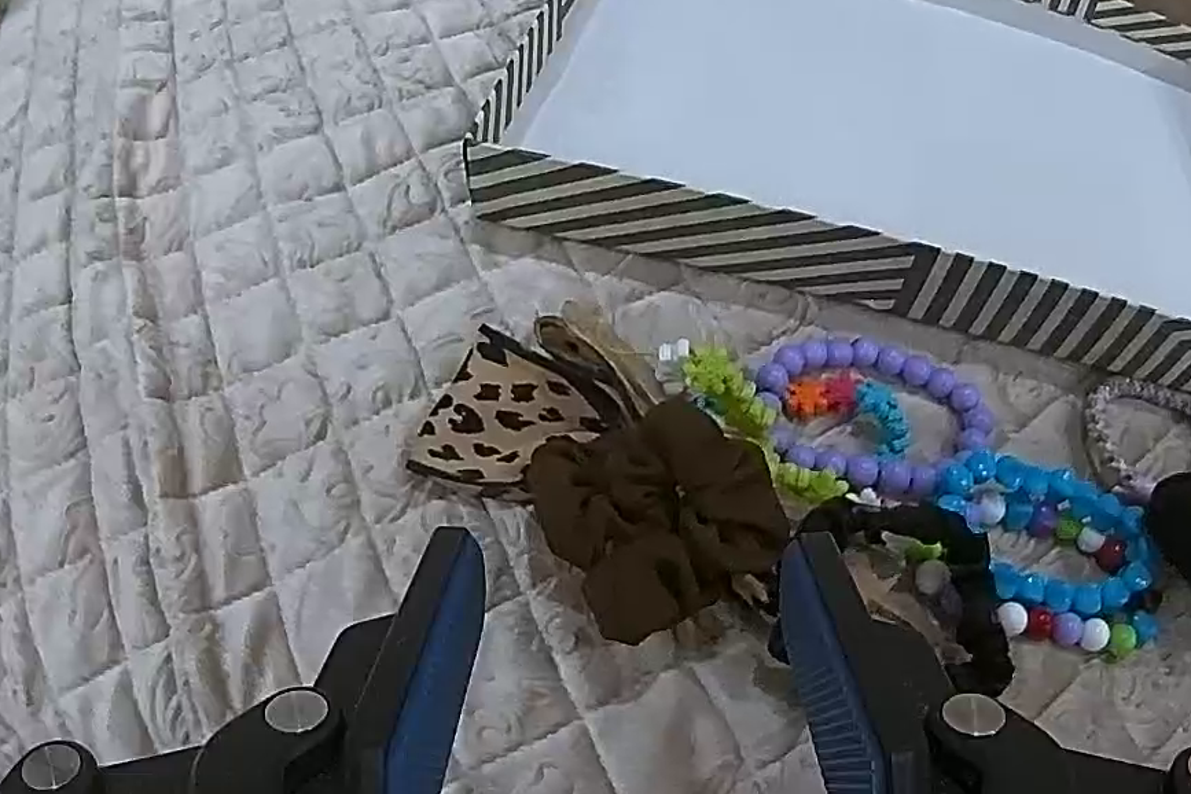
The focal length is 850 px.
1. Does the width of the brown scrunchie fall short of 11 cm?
yep
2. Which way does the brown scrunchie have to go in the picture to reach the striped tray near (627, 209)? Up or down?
up
